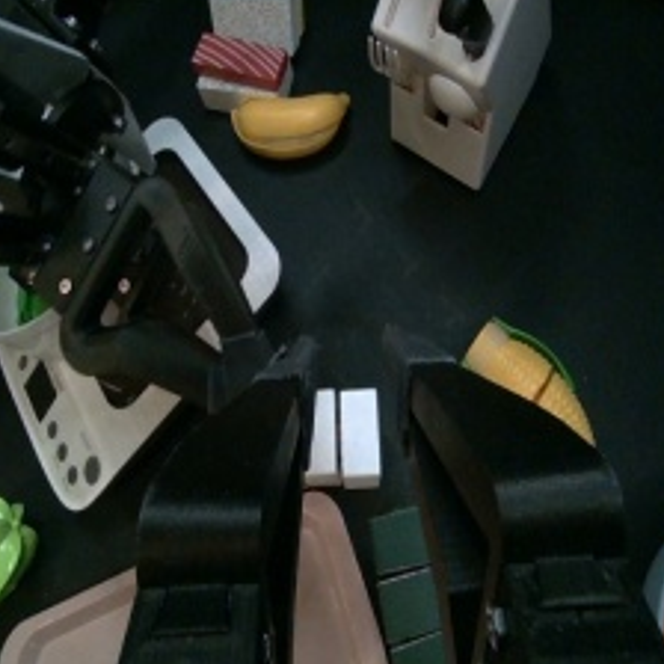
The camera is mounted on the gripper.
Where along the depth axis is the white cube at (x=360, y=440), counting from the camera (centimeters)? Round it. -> 24 cm.
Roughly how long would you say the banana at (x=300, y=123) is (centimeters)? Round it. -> 8 cm.
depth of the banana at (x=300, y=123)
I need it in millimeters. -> 333 mm.
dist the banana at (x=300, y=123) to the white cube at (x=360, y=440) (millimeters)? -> 178 mm.
